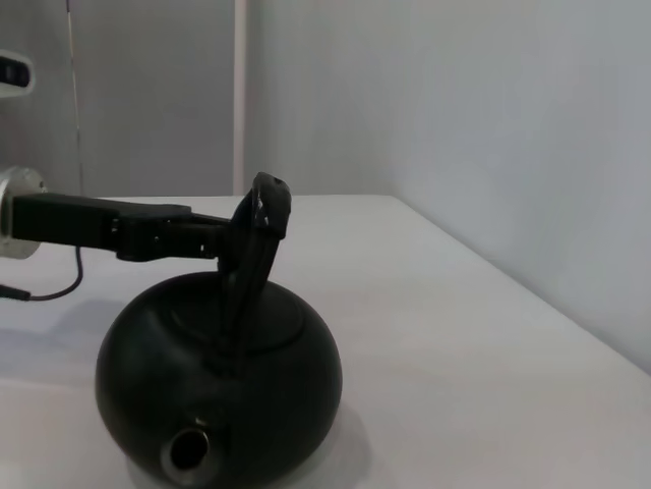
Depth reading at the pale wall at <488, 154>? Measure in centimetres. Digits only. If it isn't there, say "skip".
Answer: 63.9
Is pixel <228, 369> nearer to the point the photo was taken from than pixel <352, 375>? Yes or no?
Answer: Yes.
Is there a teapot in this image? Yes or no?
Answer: Yes.
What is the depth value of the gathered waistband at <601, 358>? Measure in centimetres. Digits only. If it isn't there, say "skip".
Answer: skip
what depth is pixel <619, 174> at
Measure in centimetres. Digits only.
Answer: 49.3
